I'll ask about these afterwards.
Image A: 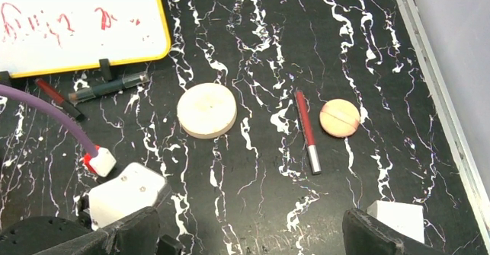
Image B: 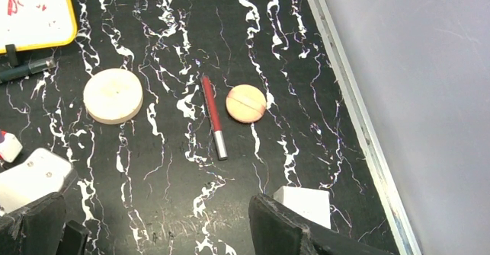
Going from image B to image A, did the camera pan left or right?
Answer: Left.
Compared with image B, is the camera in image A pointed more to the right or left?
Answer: Left.
